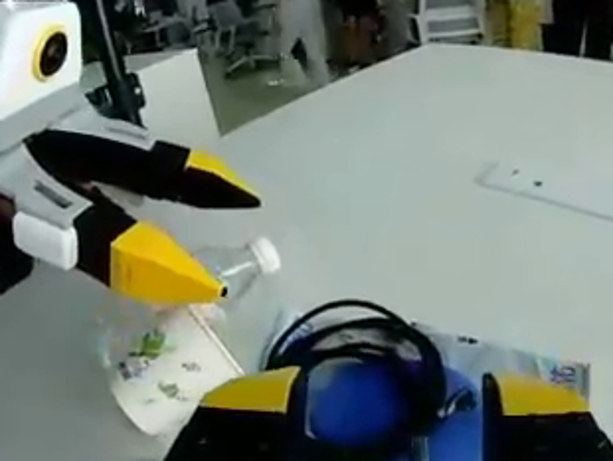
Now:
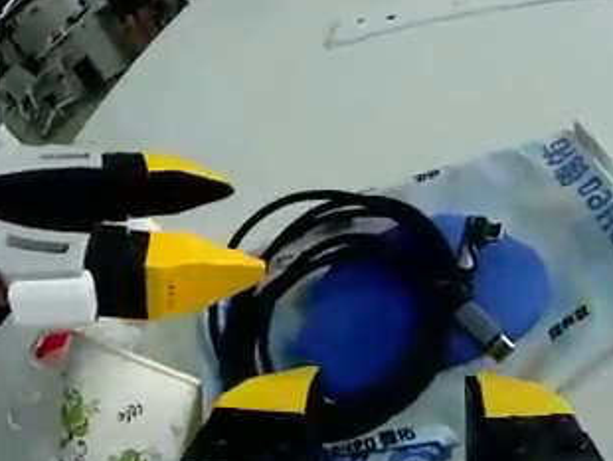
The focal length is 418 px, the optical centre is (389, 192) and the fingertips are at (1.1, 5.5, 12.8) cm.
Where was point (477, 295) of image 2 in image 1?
[438, 435]
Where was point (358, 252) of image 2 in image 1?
[385, 362]
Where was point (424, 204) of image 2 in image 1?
[450, 358]
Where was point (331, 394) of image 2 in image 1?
[317, 432]
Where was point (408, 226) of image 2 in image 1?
[426, 365]
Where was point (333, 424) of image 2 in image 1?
[316, 451]
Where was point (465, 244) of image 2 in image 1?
[454, 400]
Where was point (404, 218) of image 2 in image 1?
[427, 358]
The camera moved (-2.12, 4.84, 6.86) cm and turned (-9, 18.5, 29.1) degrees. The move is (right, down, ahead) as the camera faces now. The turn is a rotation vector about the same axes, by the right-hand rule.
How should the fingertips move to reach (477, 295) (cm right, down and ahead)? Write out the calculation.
In image 1: (438, 435)
Lens distortion: too large to triangulate
Estimated depth ≈ 16.3 cm
Right of the camera ≈ 3.6 cm
Down from the camera ≈ 4.2 cm
From the fingertips = (right, down, depth) - fingertips = (3.6, 4.2, 16.3) - (1.1, 5.5, 12.8) = (2.5, -1.3, 3.5) cm
Between the fingers? no
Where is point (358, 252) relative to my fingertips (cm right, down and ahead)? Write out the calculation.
In image 1: (385, 362)
Lens distortion: too large to triangulate
Estimated depth ≈ 18.5 cm
Right of the camera = (x - centre x) · depth / focal length = (358 - 389) · 18.5 / 418 = -1.4 cm
Down from the camera = (y - centre y) · depth / focal length = (252 - 192) · 18.5 / 418 = 2.7 cm
From the fingertips = (right, down, depth) - fingertips = (-1.4, 2.7, 18.5) - (1.1, 5.5, 12.8) = (-2.5, -2.8, 5.7) cm
Between the fingers? no
